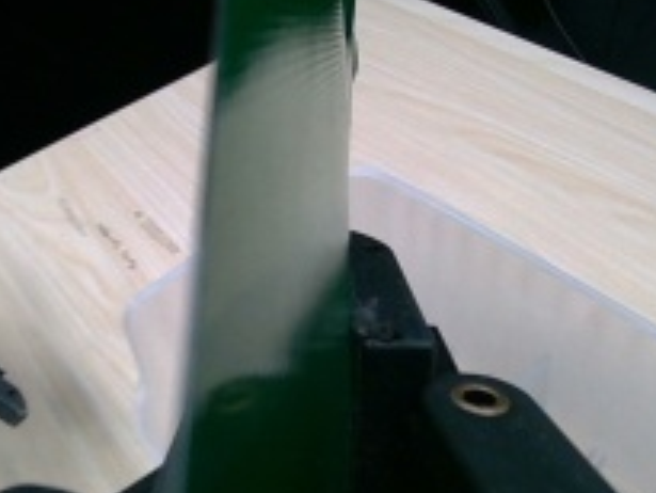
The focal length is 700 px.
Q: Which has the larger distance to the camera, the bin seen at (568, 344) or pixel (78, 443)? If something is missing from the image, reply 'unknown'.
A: pixel (78, 443)
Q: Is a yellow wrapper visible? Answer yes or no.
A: No
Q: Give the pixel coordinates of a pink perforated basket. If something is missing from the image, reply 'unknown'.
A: unknown
